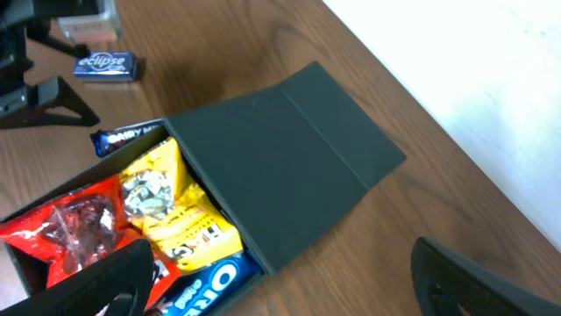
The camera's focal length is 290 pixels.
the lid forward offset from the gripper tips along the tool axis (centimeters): 26.2
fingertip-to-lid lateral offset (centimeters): right by 1.3
